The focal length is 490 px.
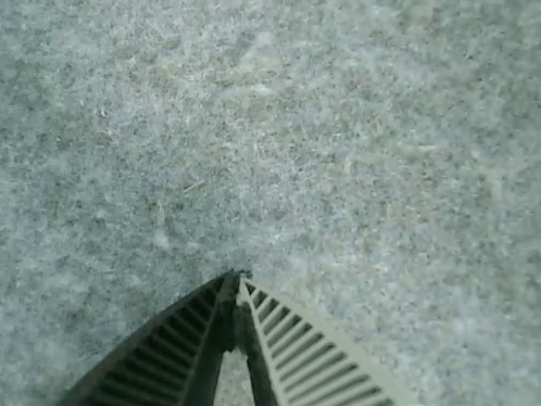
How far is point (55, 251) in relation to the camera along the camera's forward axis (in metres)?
0.136

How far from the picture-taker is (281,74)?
14.2 cm

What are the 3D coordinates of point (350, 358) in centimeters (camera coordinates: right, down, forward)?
(1.4, 2.8, 8.8)

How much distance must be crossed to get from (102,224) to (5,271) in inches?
1.16

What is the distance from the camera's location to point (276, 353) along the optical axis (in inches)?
3.69

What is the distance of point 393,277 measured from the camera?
0.444 ft

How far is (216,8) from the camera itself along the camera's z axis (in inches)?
5.70

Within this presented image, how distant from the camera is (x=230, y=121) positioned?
141 millimetres

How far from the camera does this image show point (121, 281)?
0.442 ft

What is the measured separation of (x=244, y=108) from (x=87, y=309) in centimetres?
7.1

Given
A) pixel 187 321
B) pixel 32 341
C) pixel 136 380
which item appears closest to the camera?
pixel 136 380

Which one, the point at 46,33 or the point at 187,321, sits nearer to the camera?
the point at 187,321

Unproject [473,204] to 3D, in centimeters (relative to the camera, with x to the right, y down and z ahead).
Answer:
(5.6, 0.0, 13.8)

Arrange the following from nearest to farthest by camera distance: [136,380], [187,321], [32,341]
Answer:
1. [136,380]
2. [187,321]
3. [32,341]

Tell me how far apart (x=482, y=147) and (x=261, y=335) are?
0.281 ft

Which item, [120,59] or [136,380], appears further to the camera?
[120,59]

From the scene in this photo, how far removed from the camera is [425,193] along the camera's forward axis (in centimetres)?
13.8

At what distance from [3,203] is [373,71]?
11.1 cm

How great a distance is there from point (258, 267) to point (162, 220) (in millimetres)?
30

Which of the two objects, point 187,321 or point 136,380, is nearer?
point 136,380

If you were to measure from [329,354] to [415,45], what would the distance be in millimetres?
96

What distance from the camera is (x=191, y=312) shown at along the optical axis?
0.355 ft

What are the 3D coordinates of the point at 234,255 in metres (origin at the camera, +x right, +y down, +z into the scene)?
(-0.010, 0.015, 0.136)
